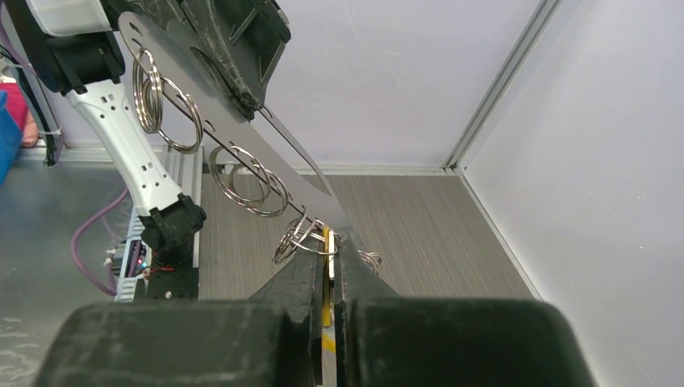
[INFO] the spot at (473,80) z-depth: 883mm
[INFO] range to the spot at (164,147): 832mm
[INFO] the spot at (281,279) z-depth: 92mm
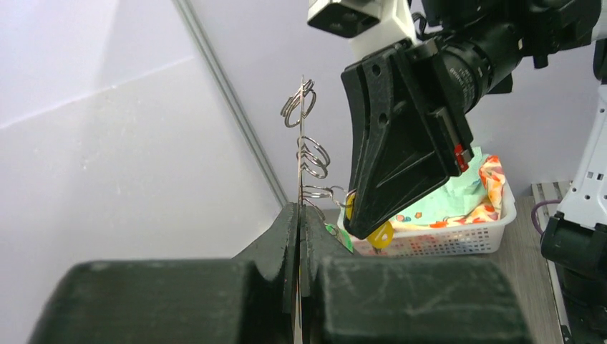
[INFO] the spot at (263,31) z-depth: 815mm
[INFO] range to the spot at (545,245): 437mm
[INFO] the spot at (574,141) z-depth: 648mm
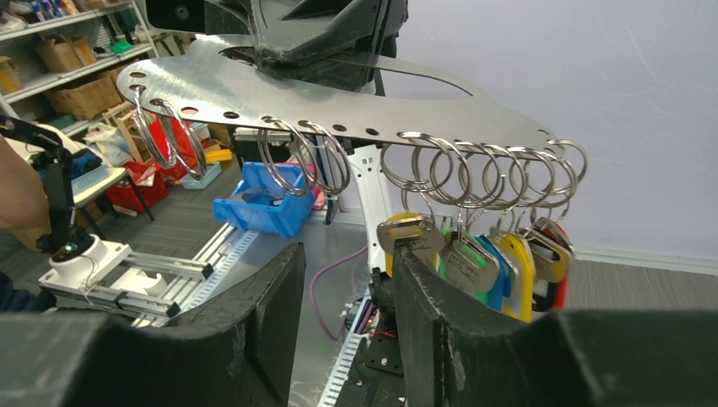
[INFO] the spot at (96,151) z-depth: 2786mm
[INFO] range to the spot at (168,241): 2362mm
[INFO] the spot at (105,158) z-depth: 2794mm
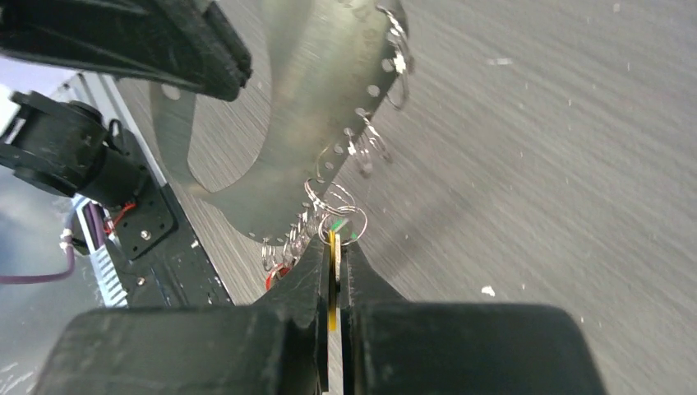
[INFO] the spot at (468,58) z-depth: 389mm
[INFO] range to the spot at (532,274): 288mm
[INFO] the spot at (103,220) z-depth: 452mm
